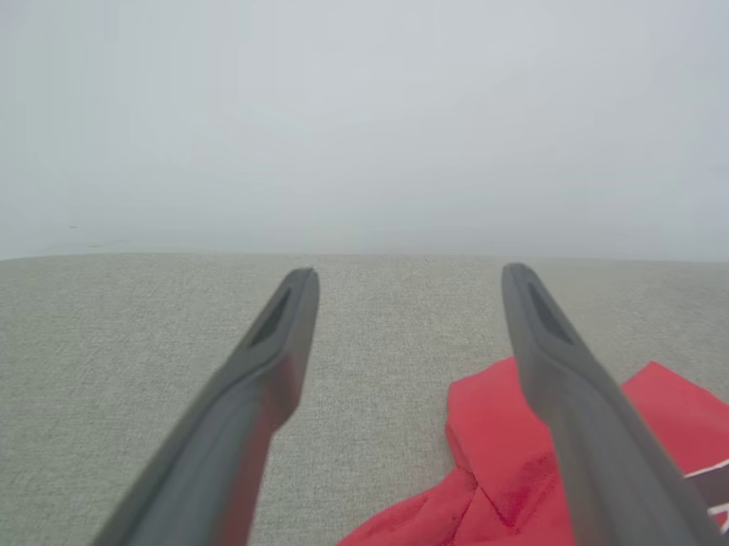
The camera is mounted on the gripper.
Operator: What distance separates the white wall at pixel (435, 62) from the camera, in inches? Return JSON.
Robot: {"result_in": 22}
Operator: What distance separates the spot at (122, 113) from the camera, in inches? Return JSON.
Robot: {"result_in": 23}
Operator: What distance separates the spot at (275, 112) from the camera, in inches? Return JSON.
Robot: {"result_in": 23}
Operator: What distance separates the spot at (193, 29) from the camera, in inches? Return JSON.
Robot: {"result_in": 21}
